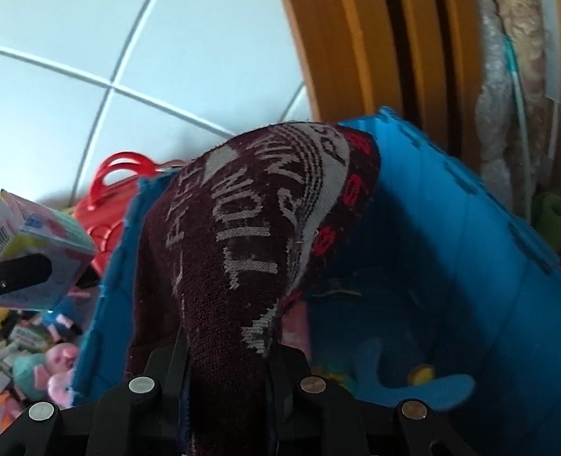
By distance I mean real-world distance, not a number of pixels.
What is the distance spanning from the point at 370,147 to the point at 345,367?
16.84 inches

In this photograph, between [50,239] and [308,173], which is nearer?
[308,173]

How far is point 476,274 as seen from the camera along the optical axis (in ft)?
1.022

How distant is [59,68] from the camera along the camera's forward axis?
59.7 centimetres

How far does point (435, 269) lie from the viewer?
41.3 centimetres

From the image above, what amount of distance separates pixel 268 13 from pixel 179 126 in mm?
356

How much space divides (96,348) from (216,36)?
700 millimetres

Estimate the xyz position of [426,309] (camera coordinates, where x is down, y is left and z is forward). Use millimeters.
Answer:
(118, -222, 456)

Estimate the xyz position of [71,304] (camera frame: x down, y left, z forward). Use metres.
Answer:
(0.179, 0.480, 0.650)

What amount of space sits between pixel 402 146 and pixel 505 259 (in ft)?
0.762

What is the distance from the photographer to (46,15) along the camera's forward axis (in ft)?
1.686

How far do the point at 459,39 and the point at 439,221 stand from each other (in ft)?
1.950

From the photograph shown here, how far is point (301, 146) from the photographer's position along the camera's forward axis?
13.3 centimetres

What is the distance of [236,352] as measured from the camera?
0.281 ft

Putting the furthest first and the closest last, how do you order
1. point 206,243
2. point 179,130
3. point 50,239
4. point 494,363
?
point 179,130, point 494,363, point 50,239, point 206,243

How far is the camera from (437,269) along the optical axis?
0.408 m

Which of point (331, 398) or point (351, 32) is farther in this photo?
point (351, 32)

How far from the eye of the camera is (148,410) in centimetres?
6.8

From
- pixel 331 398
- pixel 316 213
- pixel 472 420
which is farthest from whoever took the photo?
pixel 472 420

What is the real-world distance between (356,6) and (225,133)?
44.9 centimetres

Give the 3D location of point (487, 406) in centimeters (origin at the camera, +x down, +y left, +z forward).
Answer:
(19.2, -24.1, 28.1)

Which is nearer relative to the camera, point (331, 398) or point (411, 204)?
point (331, 398)

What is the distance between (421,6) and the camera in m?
0.591
